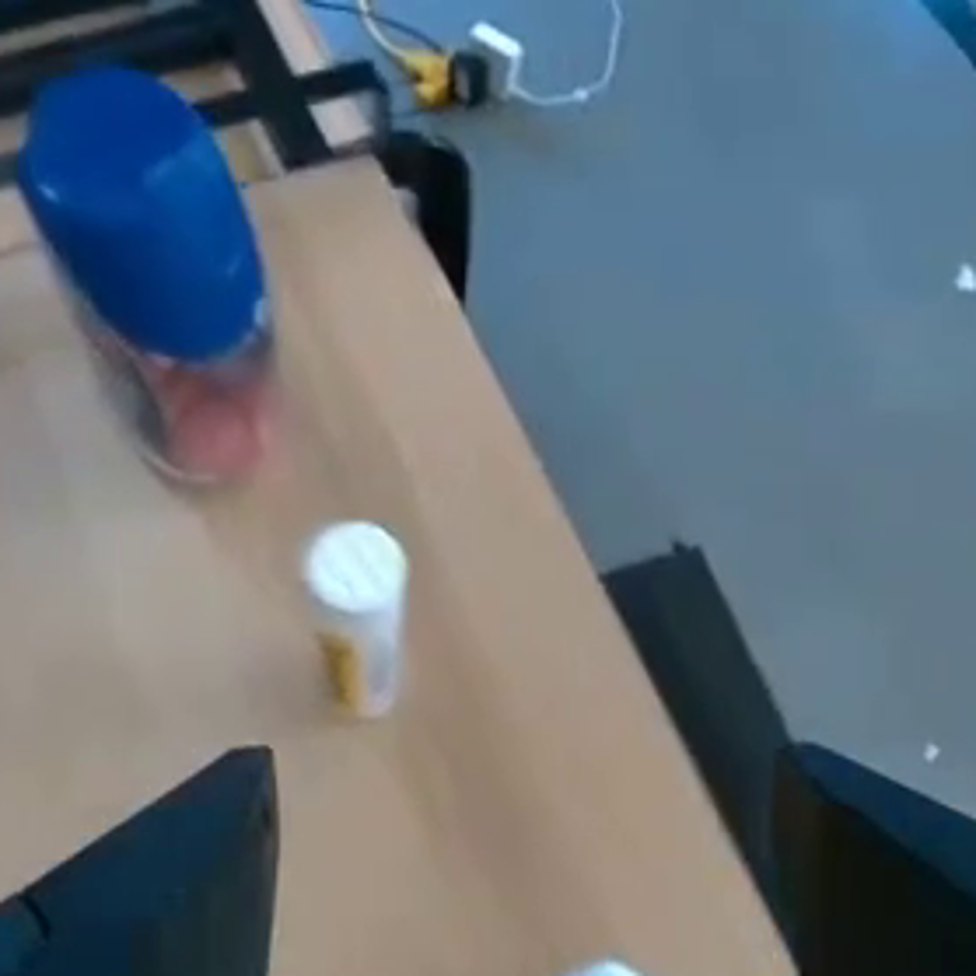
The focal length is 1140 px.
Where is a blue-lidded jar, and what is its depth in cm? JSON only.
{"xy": [124, 173], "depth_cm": 22.1}
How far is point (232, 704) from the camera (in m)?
0.27
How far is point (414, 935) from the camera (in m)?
0.25
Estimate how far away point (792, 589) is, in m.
1.39
